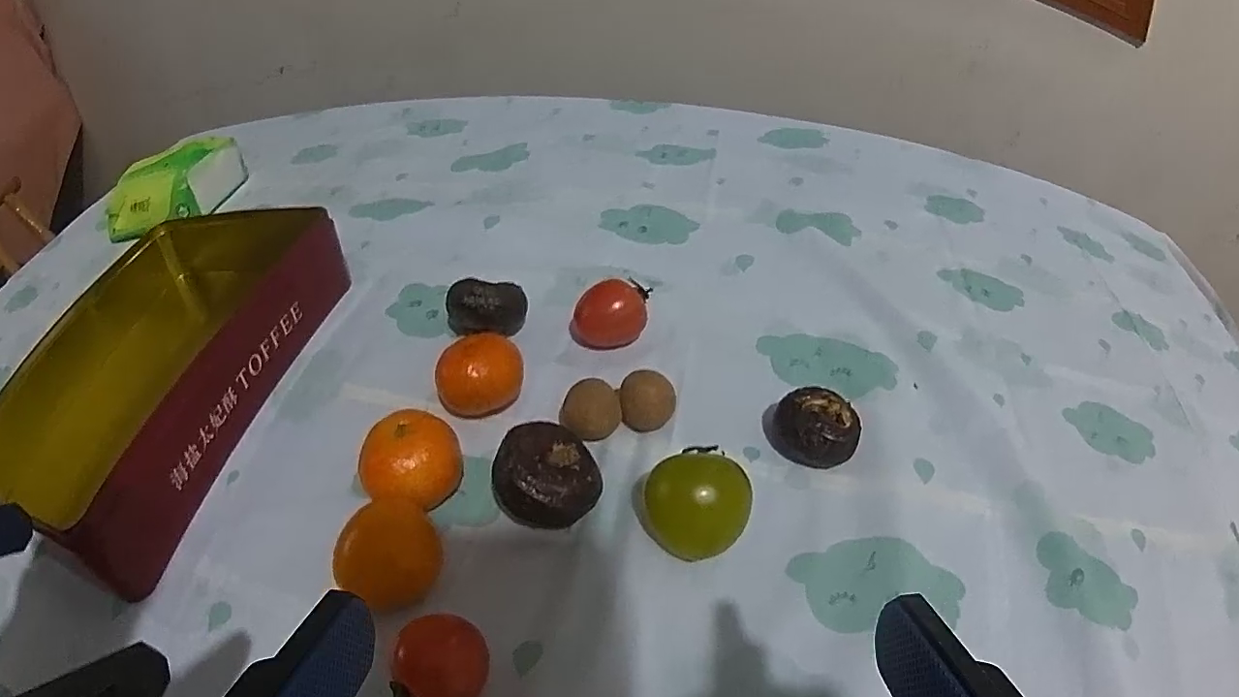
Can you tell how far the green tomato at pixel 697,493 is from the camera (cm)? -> It's roughly 19 centimeters from the lens.
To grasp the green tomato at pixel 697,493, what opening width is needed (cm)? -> Looks like 4 centimeters.
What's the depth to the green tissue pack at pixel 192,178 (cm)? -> About 39 centimeters.
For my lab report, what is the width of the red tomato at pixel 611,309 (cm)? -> Best guess: 3 centimeters.
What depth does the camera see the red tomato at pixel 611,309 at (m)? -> Approximately 0.27 meters.
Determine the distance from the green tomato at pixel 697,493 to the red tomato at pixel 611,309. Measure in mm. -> roughly 113 millimeters
